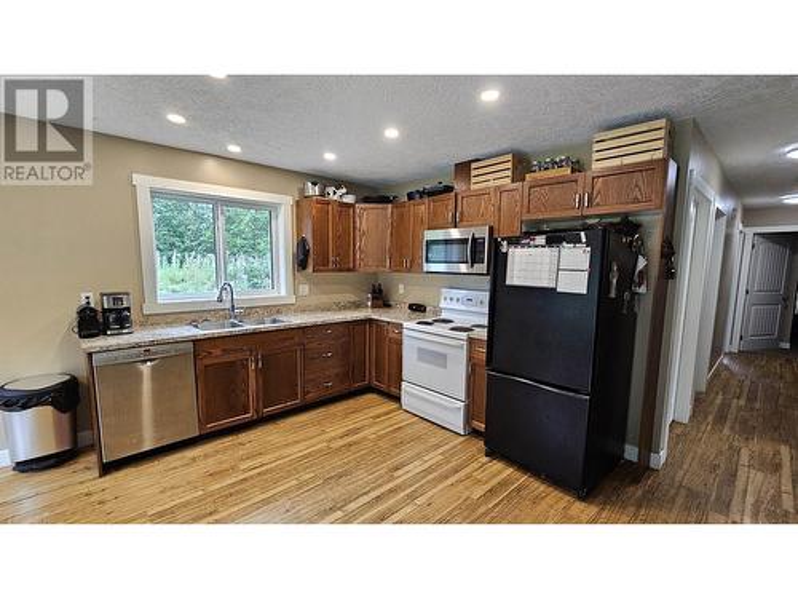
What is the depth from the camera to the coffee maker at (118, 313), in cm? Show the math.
Edge pixels: (116, 291), (116, 334)
Physical span across the view ≈ 33.1 cm
Apparent span = 334 - 291 = 43 px
Focal length ≈ 350 px
Depth = focal length · physical span / apparent span = 350 · 33.1 / 43 = 269.4 cm
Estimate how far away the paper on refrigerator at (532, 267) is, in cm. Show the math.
Edge pixels: (506, 267), (557, 267)
Physical span across the view ≈ 34.2 cm
Apparent span = 557 - 506 = 51 px
Depth = focal length · physical span / apparent span = 350 · 34.2 / 51 = 234.7 cm
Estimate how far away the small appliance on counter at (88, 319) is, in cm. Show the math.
Edge pixels: (88, 300), (88, 338)
Physical span across the view ≈ 27.8 cm
Apparent span = 338 - 300 = 38 px
Depth = focal length · physical span / apparent span = 350 · 27.8 / 38 = 256.1 cm
